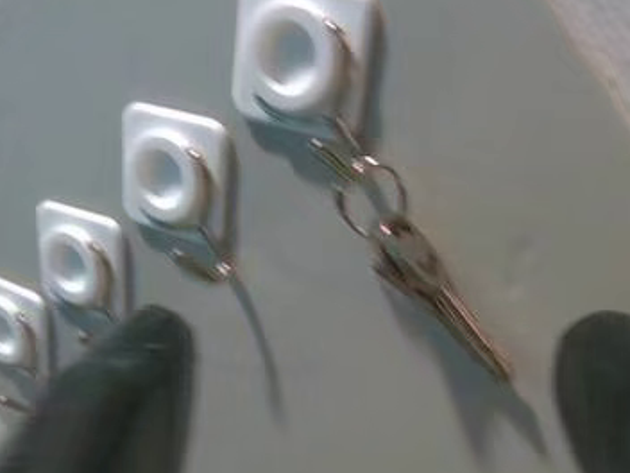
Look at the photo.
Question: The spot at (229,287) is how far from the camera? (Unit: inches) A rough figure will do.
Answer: 9 inches

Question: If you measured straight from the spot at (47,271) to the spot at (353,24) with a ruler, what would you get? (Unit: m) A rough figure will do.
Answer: 0.15 meters

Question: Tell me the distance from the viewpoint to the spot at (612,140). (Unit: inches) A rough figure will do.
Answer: 7 inches

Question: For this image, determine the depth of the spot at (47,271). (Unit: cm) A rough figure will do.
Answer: 27 centimeters

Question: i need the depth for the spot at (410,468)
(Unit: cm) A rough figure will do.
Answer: 21 centimeters

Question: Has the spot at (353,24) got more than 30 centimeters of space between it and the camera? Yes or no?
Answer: No

